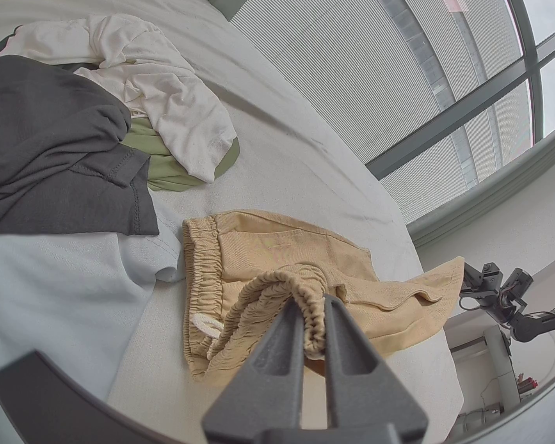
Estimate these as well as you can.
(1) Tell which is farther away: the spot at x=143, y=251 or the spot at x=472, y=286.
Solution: The spot at x=472, y=286
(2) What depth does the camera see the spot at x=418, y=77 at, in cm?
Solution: 85 cm
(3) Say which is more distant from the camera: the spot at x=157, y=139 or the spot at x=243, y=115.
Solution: The spot at x=243, y=115
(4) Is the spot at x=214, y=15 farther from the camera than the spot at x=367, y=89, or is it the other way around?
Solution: The spot at x=367, y=89
